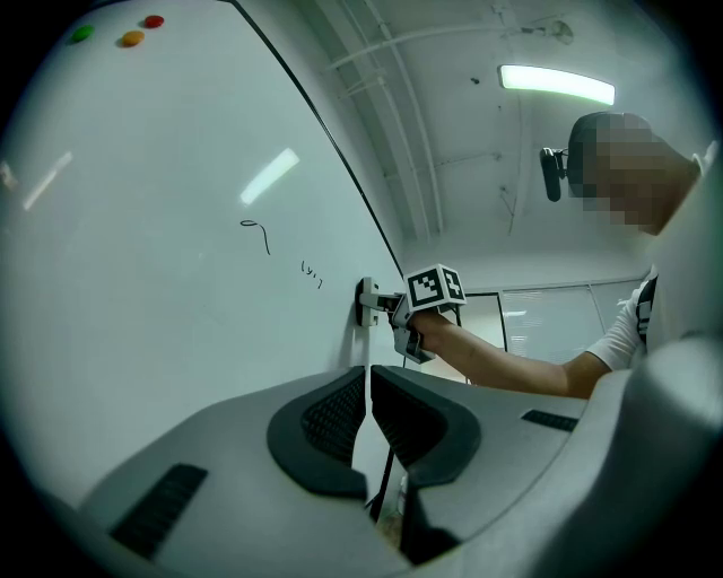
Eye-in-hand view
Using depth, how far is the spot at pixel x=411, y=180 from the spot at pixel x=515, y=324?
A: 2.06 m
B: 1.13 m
A

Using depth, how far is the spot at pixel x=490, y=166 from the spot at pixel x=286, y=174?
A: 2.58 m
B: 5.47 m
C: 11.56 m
A

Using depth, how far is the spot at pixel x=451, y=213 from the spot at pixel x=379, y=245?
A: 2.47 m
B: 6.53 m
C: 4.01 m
A

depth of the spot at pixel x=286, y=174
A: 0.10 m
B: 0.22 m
B

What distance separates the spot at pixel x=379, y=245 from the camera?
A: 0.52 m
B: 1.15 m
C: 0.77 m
A

